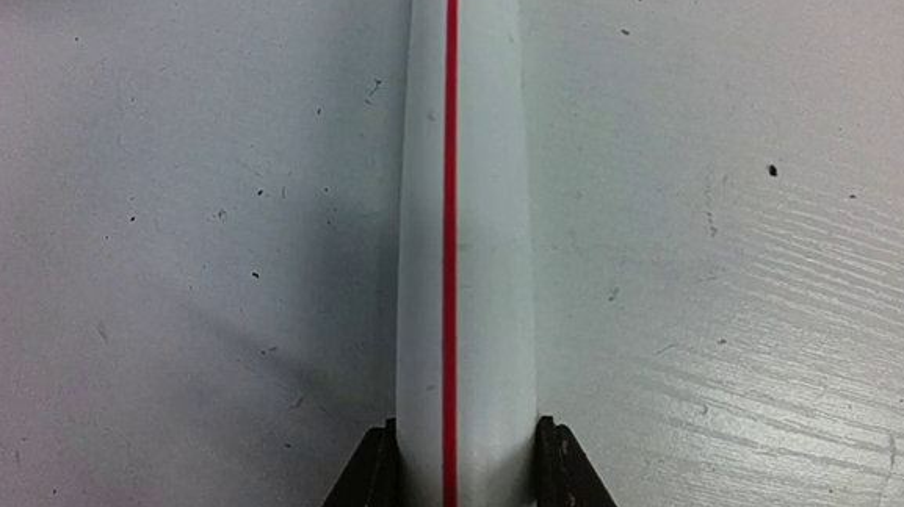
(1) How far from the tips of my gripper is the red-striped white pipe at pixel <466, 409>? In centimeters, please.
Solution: approximately 0.8 centimeters
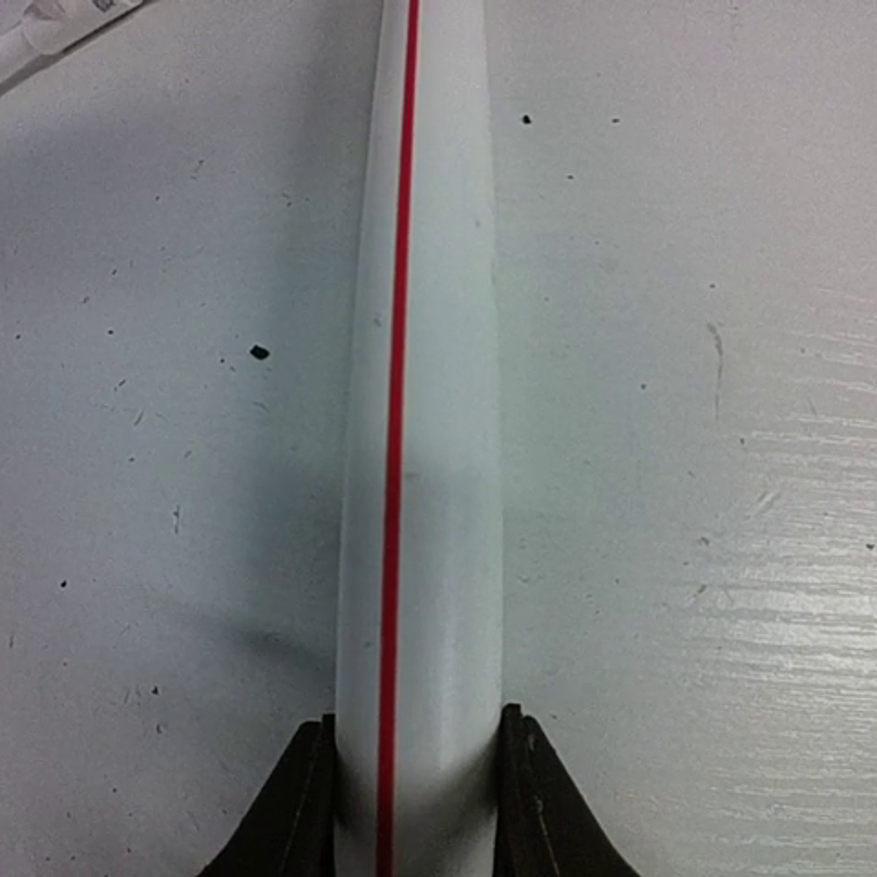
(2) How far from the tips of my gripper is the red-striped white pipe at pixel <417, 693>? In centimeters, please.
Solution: approximately 1.9 centimeters
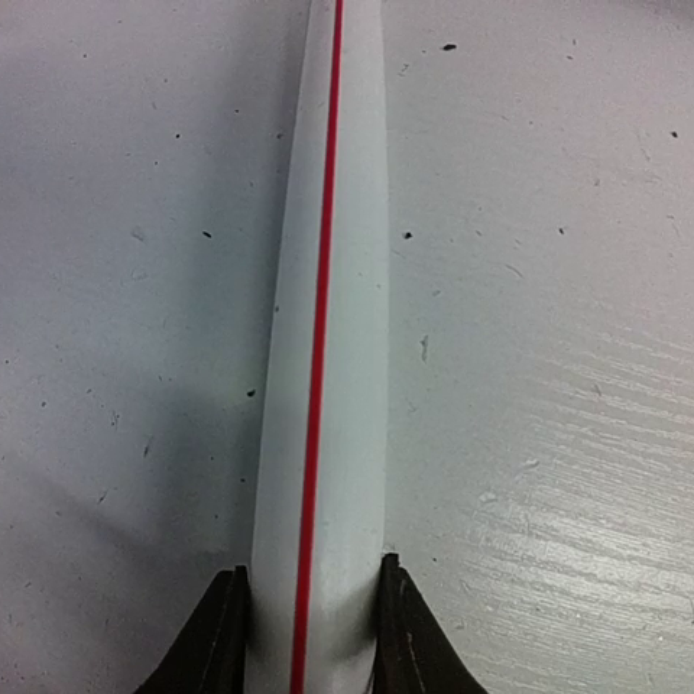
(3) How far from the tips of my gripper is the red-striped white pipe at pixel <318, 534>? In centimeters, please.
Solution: approximately 1.3 centimeters
